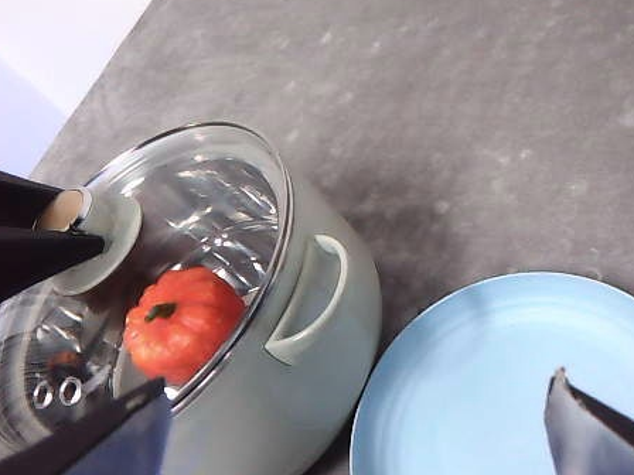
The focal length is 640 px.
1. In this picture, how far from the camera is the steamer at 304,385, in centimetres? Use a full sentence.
From the viewpoint of this photo, the steamer at 304,385 is 36.0 centimetres away.
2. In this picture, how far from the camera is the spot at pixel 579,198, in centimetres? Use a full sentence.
From the viewpoint of this photo, the spot at pixel 579,198 is 42.5 centimetres away.
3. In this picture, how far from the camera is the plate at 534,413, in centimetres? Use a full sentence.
From the viewpoint of this photo, the plate at 534,413 is 35.9 centimetres away.
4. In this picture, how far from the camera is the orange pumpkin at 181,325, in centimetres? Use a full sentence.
From the viewpoint of this photo, the orange pumpkin at 181,325 is 40.9 centimetres away.
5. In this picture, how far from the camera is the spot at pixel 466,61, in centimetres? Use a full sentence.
From the viewpoint of this photo, the spot at pixel 466,61 is 56.6 centimetres away.
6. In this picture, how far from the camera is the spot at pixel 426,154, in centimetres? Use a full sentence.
From the viewpoint of this photo, the spot at pixel 426,154 is 52.7 centimetres away.
